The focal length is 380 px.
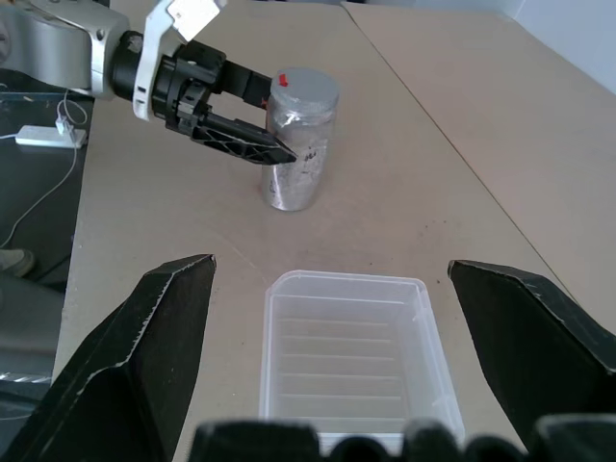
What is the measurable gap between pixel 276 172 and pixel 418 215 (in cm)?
14.6

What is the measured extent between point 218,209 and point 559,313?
0.953ft

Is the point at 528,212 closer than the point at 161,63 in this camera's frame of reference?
No

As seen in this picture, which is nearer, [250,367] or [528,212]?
[250,367]

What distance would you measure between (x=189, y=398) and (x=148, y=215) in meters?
0.259

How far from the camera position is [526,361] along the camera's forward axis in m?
0.072

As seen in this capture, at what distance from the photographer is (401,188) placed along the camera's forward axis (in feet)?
1.263

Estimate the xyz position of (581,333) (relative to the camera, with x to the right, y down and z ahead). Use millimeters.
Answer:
(45, 17, 62)

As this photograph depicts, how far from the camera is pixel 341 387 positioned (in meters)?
0.245

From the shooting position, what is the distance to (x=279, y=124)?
0.278 m

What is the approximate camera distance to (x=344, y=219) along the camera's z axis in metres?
0.344

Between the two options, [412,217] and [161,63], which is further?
[412,217]

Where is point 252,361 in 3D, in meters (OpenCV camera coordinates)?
(-0.034, 0.084, 0.245)

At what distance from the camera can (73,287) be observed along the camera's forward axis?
0.262 metres

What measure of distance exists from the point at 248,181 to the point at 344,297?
14.7cm

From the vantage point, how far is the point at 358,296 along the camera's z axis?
28.2 centimetres

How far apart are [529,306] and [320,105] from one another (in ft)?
0.725

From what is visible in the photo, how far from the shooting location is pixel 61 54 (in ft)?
0.785

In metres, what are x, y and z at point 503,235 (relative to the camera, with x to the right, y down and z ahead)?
(0.191, 0.004, 0.363)

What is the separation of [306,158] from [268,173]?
0.130 feet

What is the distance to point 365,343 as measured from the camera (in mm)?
267
